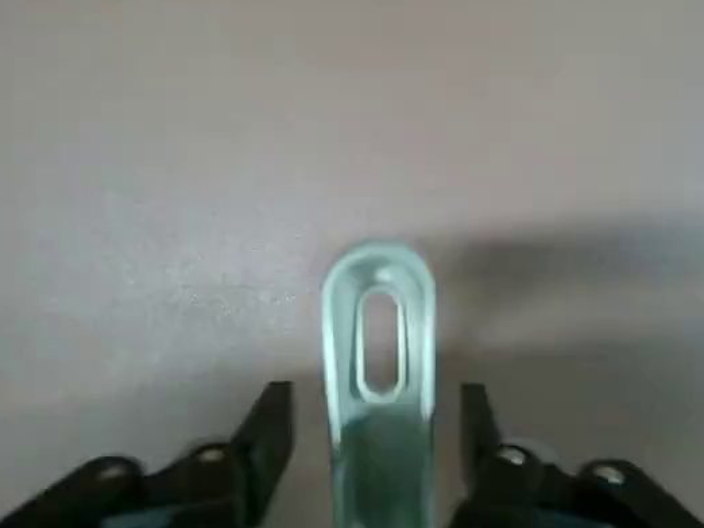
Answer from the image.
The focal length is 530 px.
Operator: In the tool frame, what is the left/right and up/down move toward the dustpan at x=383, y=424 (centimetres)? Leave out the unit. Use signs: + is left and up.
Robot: [-0.2, -0.3]
